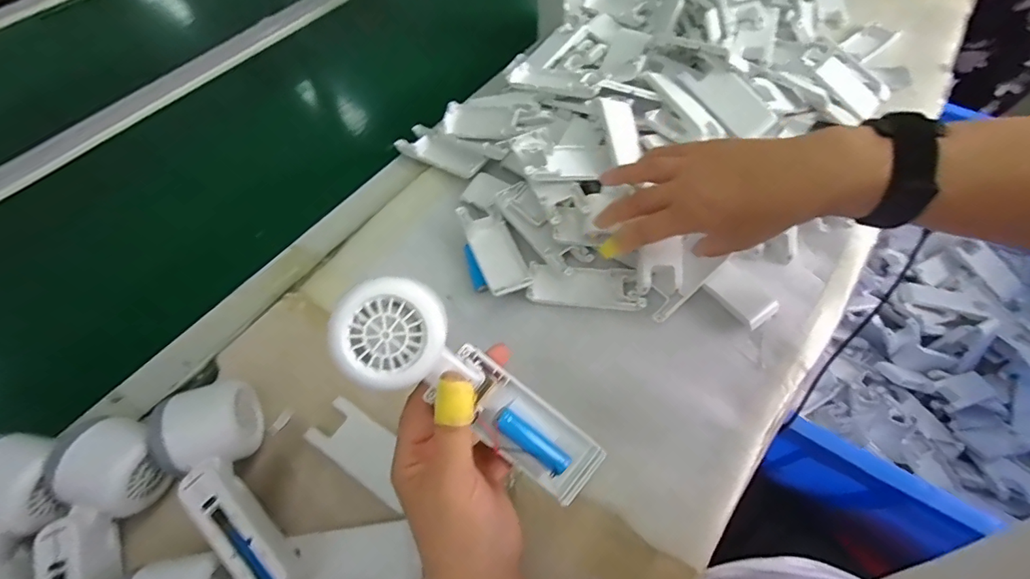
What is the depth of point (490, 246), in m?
0.433
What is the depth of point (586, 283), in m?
0.431
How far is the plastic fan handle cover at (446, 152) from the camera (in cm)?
51.2
